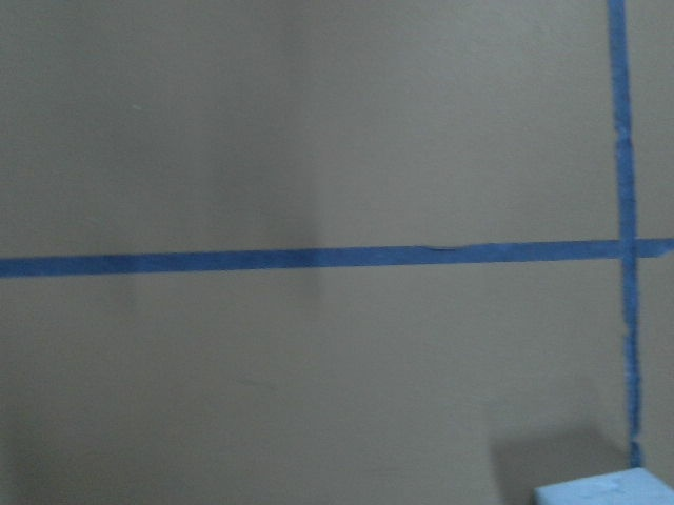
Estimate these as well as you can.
Operator: what depth is pixel (141, 198) at
Robot: 0.253 m
Operator: how far pixel (120, 236) from pixel (141, 198)
Robot: 0.022 m
Operator: What's the camera depth reading for pixel (162, 44)?
Robot: 0.250 m
Operator: Guess how far pixel (203, 337) is from the lens.
Robot: 0.258 m
Operator: Judging from the image, how far is pixel (462, 439) from pixel (203, 337)?
Robot: 0.151 m
Operator: Camera-to-pixel (120, 236) range?
Robot: 0.253 m
